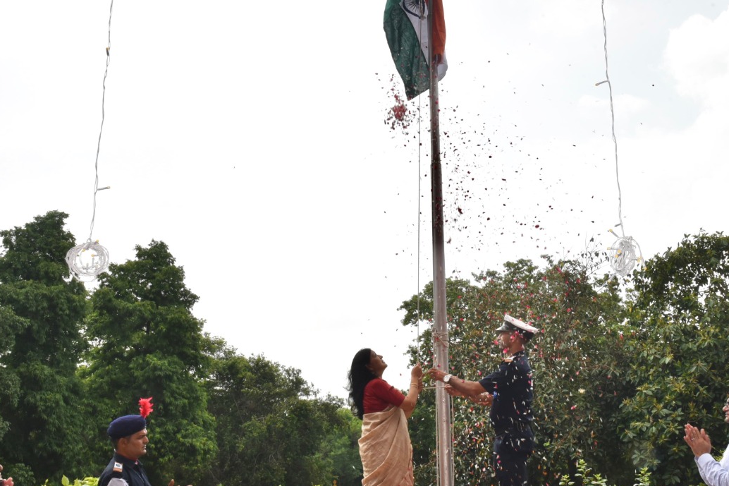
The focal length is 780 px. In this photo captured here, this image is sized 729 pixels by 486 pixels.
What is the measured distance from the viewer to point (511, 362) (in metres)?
4.80

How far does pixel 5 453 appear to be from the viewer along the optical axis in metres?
16.9

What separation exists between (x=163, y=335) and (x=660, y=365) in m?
14.5

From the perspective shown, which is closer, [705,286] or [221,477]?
[705,286]

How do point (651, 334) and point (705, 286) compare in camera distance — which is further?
point (705, 286)

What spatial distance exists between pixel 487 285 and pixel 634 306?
1972mm

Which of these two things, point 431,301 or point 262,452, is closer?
point 431,301

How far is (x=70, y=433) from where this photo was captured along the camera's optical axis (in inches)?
684

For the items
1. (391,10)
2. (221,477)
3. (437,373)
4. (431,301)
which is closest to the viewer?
(437,373)

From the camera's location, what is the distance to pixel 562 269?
38.1 feet

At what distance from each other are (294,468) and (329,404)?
205 cm

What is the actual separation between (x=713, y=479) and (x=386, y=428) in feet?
6.37

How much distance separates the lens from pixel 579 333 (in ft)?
32.6

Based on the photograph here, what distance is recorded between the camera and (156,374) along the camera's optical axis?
19013 mm

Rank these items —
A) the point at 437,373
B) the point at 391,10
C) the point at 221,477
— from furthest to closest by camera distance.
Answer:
the point at 221,477 > the point at 391,10 > the point at 437,373

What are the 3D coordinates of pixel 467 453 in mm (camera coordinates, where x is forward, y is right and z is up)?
(9437, 1255, -2569)

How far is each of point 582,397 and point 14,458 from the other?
1277 cm

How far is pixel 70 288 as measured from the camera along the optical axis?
18.9 meters

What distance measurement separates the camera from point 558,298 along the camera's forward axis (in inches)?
414

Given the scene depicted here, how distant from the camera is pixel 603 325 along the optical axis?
413 inches

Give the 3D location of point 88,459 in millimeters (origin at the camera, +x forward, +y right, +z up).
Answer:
(17782, -6080, -4799)

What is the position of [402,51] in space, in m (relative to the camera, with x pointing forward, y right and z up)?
(5.66, 0.28, 1.38)

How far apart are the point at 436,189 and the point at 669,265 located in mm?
8380
